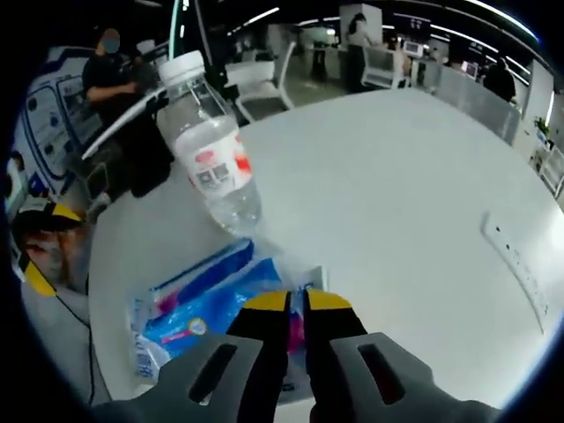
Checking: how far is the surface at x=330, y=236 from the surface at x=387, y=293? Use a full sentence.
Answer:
The segment joining the surface at x=330, y=236 and the surface at x=387, y=293 has a length of 8.1 cm.
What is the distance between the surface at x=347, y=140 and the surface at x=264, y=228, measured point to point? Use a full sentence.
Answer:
The real-world distance between the surface at x=347, y=140 and the surface at x=264, y=228 is approximately 20.7 cm.
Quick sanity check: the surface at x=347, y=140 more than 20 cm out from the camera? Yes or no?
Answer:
Yes.
